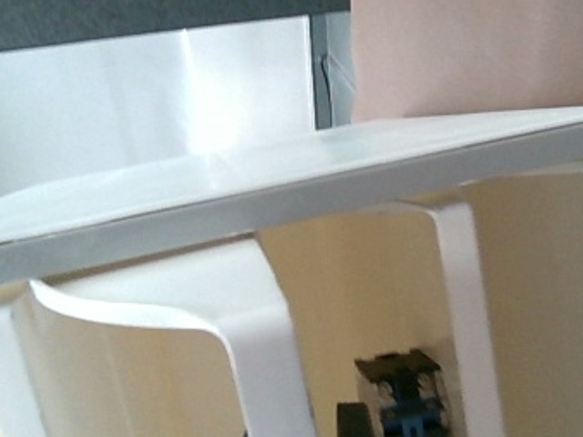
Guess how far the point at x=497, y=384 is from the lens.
209 mm
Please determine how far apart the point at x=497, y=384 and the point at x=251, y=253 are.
95 mm
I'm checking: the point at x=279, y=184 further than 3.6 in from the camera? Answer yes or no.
yes
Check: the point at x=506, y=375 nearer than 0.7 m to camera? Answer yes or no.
yes
